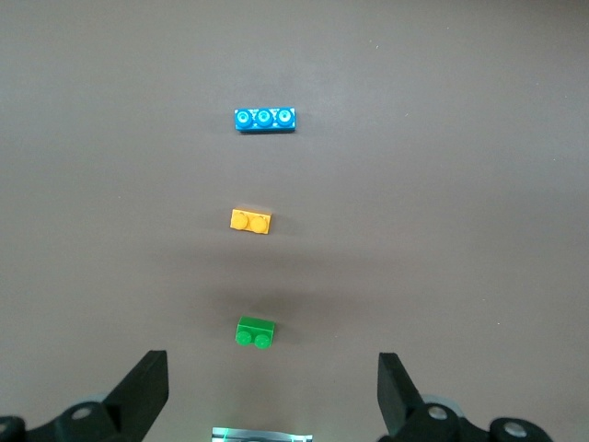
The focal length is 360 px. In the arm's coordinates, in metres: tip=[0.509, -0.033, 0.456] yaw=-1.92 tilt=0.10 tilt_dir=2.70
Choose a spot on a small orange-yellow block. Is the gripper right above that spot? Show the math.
Small orange-yellow block: pixel (244, 220)
Where the gripper would land: (293, 209)
Gap right in the image: about -0.079 m
Gap up in the image: about -0.009 m
Image right, in the arm's axes = (cos(yaw), sin(yaw)) = (cos(-1.92), sin(-1.92)) = (-0.342, -0.940)
Image up, in the arm's axes = (-sin(yaw), cos(yaw)) = (0.940, -0.342)
Move = gap right * image right + gap up * image up = -0.079 * (-0.342, -0.940) + (-0.009) * (0.940, -0.342) = (0.019, 0.077) m
Target = tip + move = (0.509, -0.033) + (0.019, 0.077) = (0.528, 0.044) m
Length of the move = sqrt(0.019^2 + 0.077^2) = 0.079 m
Lined up (within 0.02 m)? 0.079 >= 0.02, so no
